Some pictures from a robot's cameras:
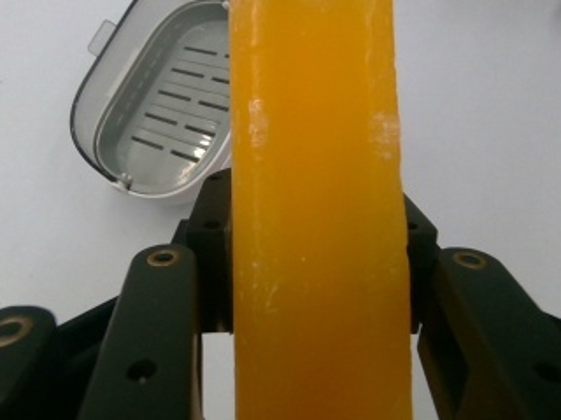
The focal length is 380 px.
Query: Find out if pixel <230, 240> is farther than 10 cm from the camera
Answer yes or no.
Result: no
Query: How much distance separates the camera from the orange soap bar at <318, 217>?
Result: 7.5 cm
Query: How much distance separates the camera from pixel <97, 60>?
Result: 19.2 cm
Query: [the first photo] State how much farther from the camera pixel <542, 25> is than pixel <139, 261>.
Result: 18.7 cm
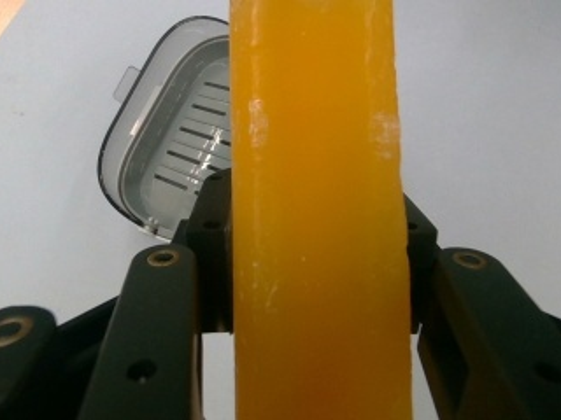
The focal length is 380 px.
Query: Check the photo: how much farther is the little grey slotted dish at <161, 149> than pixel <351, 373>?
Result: 15.5 cm
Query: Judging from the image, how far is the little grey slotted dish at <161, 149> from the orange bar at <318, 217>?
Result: 17.7 cm
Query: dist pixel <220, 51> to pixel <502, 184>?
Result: 19.6 cm
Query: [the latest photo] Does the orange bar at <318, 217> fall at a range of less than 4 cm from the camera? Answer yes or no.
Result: no
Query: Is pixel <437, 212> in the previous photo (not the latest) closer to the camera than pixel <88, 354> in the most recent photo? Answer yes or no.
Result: no
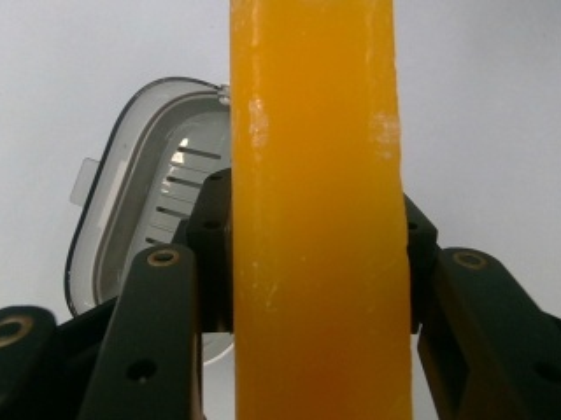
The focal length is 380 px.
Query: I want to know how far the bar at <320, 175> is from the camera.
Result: 7.5 cm
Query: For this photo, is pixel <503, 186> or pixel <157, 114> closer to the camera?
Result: pixel <157, 114>
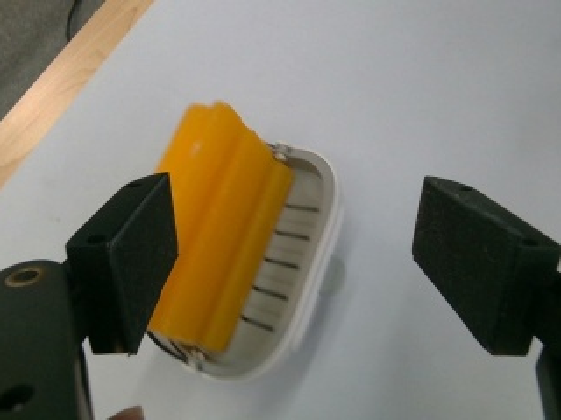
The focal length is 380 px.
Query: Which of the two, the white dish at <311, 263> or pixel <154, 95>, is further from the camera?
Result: pixel <154, 95>
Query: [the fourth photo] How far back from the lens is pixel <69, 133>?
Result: 28.5 cm
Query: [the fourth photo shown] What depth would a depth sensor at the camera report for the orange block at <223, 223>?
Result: 18.7 cm
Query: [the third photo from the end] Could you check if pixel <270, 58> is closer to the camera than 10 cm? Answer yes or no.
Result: yes
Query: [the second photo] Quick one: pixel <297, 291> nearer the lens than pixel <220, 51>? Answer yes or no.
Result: yes
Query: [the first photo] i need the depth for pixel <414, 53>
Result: 25.9 cm
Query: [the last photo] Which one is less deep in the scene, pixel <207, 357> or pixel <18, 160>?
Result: pixel <207, 357>
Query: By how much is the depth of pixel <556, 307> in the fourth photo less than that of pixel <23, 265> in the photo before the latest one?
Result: 14.1 cm
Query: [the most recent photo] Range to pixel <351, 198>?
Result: 25.6 cm
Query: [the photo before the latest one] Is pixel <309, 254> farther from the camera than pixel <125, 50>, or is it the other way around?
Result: pixel <125, 50>
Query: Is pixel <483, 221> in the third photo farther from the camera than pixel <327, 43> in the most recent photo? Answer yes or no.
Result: no
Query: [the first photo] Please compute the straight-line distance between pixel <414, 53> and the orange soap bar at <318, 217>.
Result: 22.9 cm
